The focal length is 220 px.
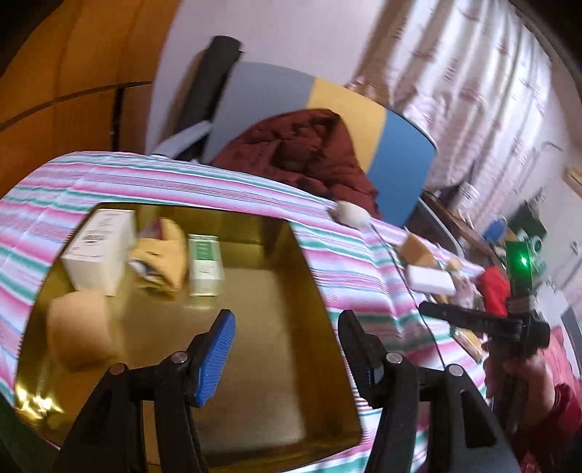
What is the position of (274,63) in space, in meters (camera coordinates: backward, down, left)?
(-0.832, -0.971, 0.059)

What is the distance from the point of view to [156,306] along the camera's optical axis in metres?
0.197

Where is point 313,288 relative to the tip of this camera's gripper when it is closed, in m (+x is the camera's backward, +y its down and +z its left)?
(-0.090, 0.000, -0.028)

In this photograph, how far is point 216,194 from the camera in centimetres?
38.5

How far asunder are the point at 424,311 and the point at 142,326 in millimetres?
289

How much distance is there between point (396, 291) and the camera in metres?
0.347

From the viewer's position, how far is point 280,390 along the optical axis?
0.585ft

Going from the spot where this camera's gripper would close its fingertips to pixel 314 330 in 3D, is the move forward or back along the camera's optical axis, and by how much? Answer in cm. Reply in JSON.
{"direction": "forward", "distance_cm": 7.7}

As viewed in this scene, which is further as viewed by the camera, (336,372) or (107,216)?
(107,216)

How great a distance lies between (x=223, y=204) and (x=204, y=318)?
0.719 ft

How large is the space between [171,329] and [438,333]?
15.26 inches

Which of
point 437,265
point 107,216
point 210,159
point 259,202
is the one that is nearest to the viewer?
point 107,216

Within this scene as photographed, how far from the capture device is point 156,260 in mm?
196

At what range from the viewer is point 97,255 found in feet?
0.499

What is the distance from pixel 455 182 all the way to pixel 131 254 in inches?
63.81

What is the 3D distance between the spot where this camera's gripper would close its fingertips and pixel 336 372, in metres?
0.083

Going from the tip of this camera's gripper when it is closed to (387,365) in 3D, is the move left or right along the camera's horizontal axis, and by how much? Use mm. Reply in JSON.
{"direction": "right", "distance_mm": 38}

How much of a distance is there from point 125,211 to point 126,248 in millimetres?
44

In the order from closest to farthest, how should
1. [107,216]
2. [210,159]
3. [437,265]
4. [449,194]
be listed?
1. [107,216]
2. [437,265]
3. [210,159]
4. [449,194]

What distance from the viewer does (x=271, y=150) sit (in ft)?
2.745

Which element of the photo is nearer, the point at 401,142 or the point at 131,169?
the point at 131,169

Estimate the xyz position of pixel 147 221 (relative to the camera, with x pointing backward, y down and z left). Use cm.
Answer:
(-24.5, -4.2, 17.8)

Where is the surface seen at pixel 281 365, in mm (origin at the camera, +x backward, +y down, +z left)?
(-199, 108, 4)

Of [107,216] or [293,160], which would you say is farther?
[293,160]

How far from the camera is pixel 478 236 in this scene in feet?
3.610

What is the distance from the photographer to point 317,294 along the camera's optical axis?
0.699 ft

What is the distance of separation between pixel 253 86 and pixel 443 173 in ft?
3.924
